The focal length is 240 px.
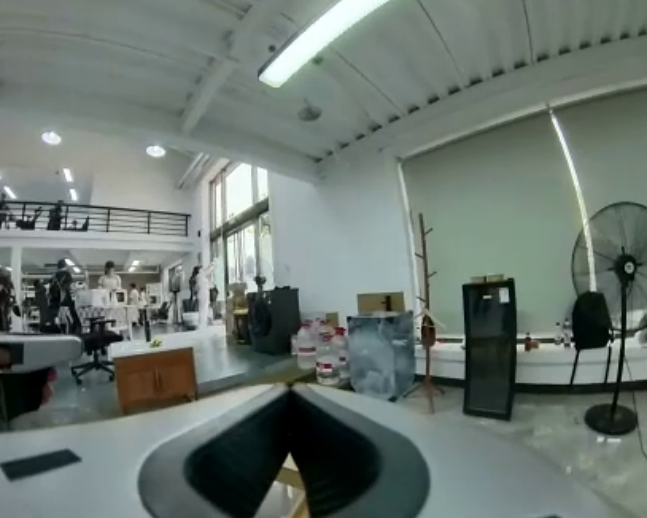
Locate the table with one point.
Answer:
[290,480]

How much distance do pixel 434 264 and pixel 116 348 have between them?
3157 mm

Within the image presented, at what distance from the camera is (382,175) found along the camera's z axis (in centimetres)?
294.2

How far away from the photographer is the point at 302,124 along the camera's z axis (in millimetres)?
2611

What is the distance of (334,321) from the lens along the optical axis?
10.866 ft

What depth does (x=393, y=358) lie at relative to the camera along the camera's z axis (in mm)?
2147

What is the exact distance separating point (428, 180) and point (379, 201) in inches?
25.13

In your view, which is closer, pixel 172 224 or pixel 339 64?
pixel 339 64

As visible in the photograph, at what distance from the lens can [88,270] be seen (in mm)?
4993

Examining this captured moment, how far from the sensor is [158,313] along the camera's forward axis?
5.317 metres

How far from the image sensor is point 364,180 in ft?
10.193

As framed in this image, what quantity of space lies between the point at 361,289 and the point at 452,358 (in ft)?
4.335

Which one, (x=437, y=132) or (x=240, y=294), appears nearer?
(x=437, y=132)

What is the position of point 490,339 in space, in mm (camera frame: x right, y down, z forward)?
(1287, 596, 1631)

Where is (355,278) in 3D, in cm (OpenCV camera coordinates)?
(41.9, 26.0, 314.7)

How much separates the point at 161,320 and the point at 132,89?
5654 millimetres

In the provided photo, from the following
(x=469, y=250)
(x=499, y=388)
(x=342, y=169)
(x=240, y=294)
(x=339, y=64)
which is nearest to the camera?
(x=499, y=388)

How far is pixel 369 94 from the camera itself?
87.08 inches
